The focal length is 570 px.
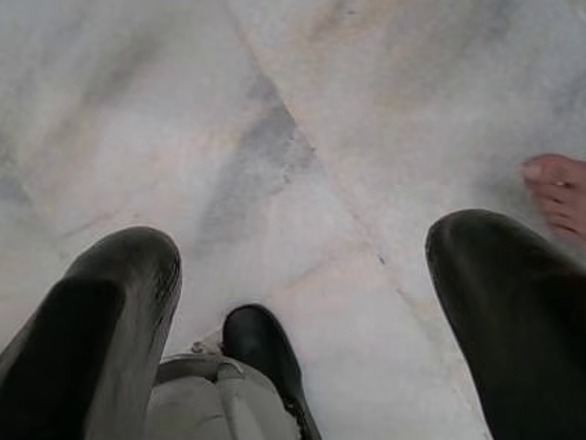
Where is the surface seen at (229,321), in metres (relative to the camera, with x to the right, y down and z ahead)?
(-0.071, 0.113, 0.627)

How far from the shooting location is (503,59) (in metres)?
0.663

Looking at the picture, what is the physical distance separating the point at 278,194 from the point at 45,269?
29.2 centimetres

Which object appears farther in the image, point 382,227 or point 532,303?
point 382,227

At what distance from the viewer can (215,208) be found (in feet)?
2.154

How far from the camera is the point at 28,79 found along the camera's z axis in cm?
67.8

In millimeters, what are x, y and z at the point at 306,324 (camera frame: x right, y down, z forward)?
(15, 118, 643)

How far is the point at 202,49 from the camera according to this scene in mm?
672

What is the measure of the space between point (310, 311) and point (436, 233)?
1.800ft

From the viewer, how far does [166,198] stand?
0.659m

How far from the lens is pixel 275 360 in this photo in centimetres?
60.4

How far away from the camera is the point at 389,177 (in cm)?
65.3

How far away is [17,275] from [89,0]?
0.344 m

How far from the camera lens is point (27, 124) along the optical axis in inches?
26.47

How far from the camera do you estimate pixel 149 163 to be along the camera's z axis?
0.663m

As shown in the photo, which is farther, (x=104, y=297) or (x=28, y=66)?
(x=28, y=66)

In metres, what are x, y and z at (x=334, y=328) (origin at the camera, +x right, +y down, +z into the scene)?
(0.046, 0.122, 0.642)

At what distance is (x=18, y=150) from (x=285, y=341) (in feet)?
1.290

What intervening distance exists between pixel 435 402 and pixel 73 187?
48.3 centimetres

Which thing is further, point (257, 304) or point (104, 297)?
point (257, 304)

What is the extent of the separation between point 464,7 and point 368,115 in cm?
16.1
